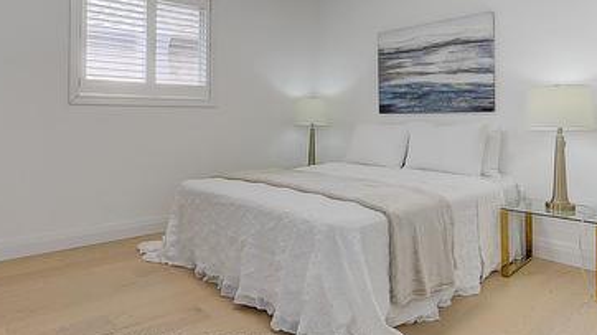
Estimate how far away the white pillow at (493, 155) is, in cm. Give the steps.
Edges: (496, 128), (490, 176)
Real size ≈ 36.7 cm
Size in the image = √((496 - 490)² + (176 - 128)²) = 48 px
Focal length ≈ 420 px
Distance from the camera = focal length · real size / size in the image = 420 · 36.7 / 48 = 321.1 cm
